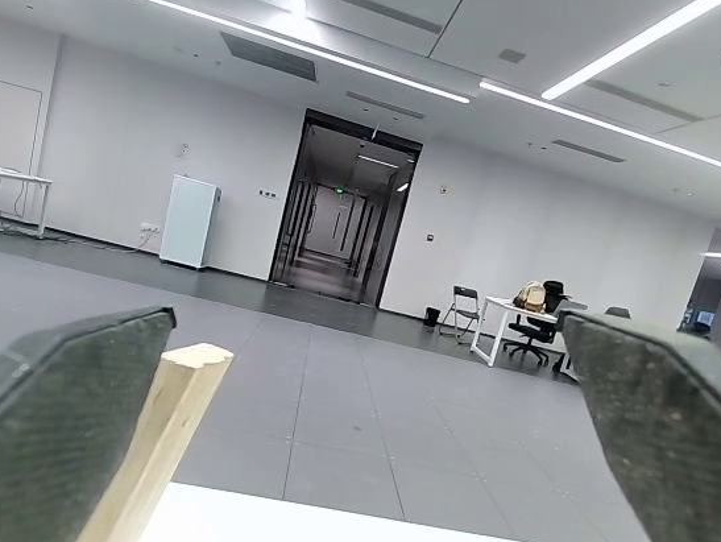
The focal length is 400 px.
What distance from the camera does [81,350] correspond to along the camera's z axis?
65 millimetres

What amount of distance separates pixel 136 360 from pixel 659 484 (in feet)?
0.32

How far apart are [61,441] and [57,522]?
0.01 metres

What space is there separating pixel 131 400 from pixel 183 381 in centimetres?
10.6

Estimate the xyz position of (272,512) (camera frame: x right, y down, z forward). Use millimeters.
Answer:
(-92, 251, 406)

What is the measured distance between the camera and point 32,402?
55 millimetres

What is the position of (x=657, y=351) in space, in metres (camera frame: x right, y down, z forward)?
(0.047, 0.013, 0.062)

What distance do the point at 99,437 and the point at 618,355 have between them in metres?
0.09

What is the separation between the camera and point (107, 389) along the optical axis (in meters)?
0.07

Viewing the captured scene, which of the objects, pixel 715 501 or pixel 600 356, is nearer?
pixel 715 501

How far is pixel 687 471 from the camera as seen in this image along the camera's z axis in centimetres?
5.6

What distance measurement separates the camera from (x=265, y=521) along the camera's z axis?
392 millimetres

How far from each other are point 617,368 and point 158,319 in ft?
0.31

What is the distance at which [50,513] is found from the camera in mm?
57

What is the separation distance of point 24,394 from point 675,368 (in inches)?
3.65

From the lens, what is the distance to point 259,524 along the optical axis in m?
0.39

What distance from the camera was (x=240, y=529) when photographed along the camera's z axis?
376 millimetres

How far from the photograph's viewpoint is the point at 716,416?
0.05 m

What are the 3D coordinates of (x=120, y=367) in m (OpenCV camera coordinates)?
(-0.045, 0.018, 0.075)

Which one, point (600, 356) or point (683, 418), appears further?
point (600, 356)
